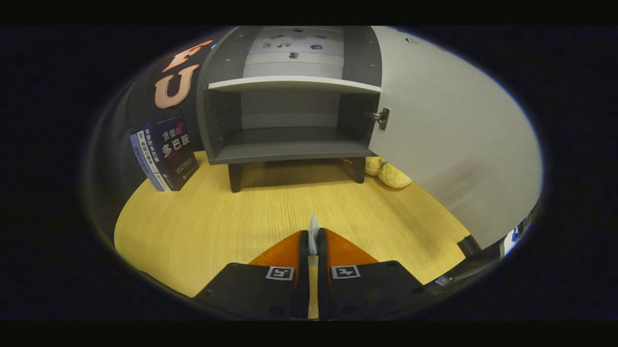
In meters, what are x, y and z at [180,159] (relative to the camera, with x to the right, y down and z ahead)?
(-0.437, -0.078, 0.378)

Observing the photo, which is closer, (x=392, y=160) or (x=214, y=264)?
(x=214, y=264)

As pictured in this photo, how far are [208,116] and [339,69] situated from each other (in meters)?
0.524

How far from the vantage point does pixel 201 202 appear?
351 mm

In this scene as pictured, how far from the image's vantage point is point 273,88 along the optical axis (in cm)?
41.3

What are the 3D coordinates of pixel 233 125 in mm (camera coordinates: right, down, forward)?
(-278, -219, 475)

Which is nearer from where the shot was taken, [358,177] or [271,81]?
[271,81]

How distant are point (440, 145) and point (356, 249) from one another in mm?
261

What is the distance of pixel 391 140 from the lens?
13.61 inches

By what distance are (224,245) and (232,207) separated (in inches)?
4.79

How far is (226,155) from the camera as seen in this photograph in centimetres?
37.1

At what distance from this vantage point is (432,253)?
0.240 meters

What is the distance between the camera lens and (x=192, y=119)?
566mm

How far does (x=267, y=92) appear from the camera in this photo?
52.7cm

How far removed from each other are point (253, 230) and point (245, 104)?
557 mm

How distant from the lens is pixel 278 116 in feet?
2.075
